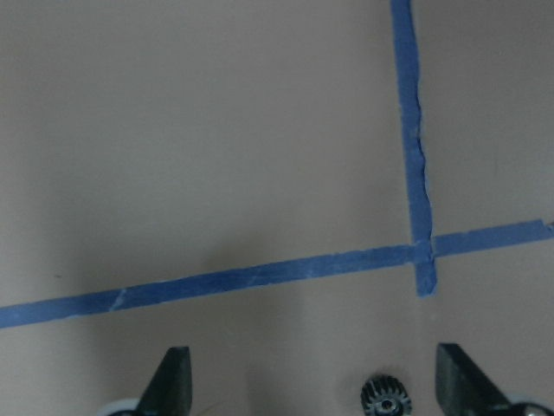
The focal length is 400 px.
1. Horizontal and vertical move so the jaws point at the small black bearing gear at (385, 398)?
3.6 centimeters to the right and 3.2 centimeters down
